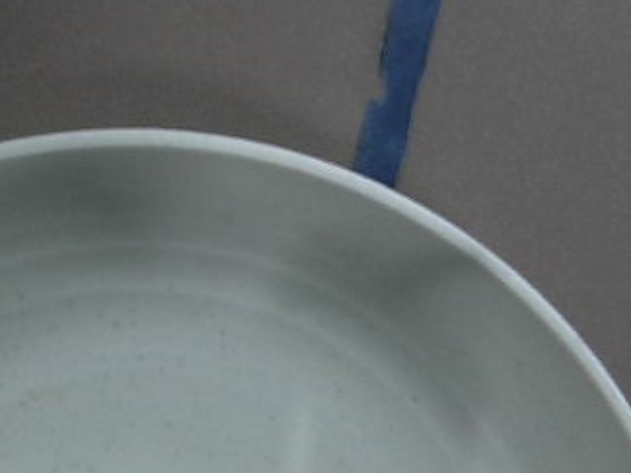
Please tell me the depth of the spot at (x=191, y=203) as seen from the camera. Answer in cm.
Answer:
approx. 16.0 cm
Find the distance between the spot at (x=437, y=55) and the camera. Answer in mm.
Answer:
approx. 186 mm
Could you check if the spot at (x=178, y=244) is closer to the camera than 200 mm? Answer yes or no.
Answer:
yes
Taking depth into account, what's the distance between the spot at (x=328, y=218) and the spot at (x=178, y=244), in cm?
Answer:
approx. 2.8 cm
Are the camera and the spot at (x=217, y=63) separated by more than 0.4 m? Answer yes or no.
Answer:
no
